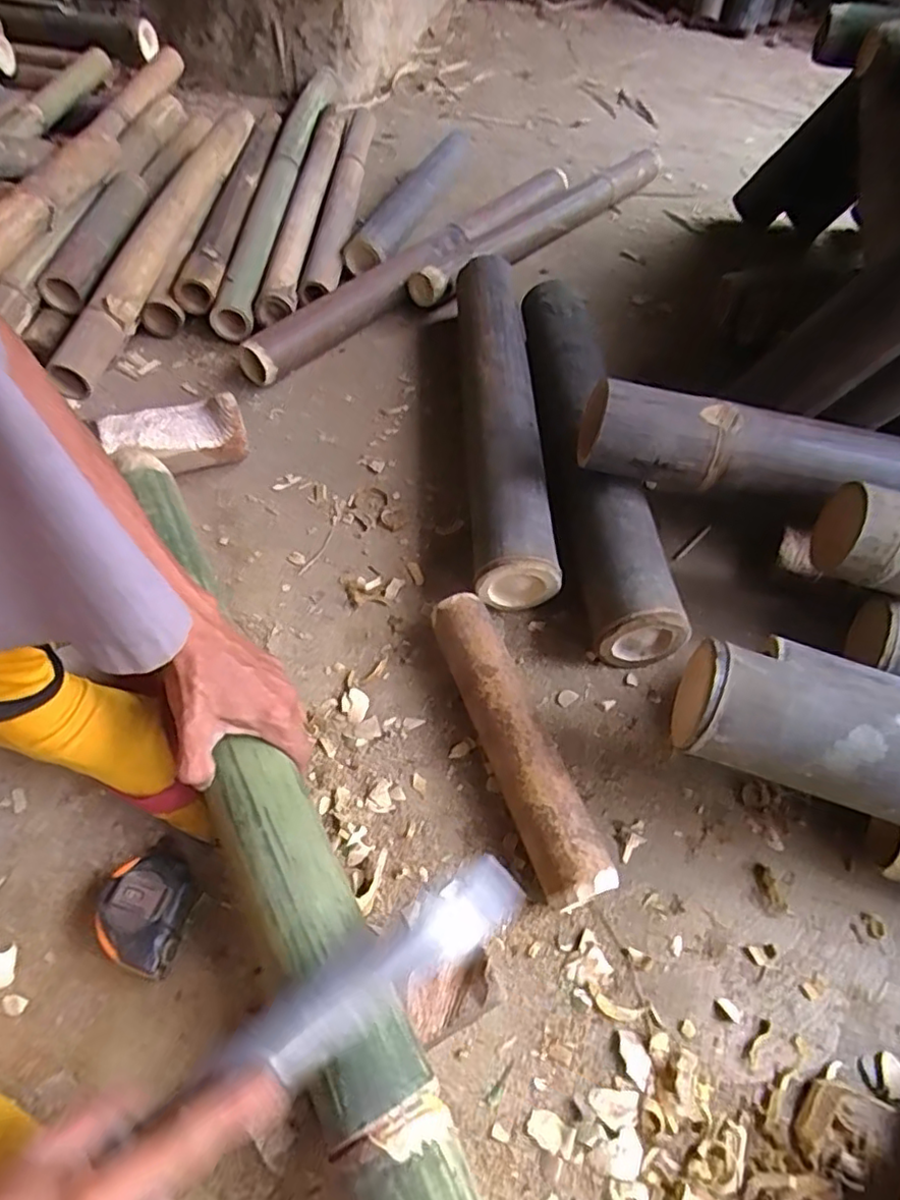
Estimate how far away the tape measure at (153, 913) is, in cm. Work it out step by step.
Edge pixels: (169, 850), (119, 966)
Actual size ≈ 8.8 cm
Size in pixels = √((169 − 119)² + (966 − 850)²) = 126 px
Focal length ≈ 640 px
Depth = focal length × actual size / size in pixels = 640 × 8.8 / 126 = 44.7 cm
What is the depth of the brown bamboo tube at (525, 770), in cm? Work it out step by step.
Edge pixels: (455, 594), (589, 901)
Actual size ≈ 26.8 cm
Size in pixels = √((589 − 455)² + (901 − 594)²) = 335 px
Depth = focal length × actual size / size in pixels = 640 × 26.8 / 335 = 51.2 cm
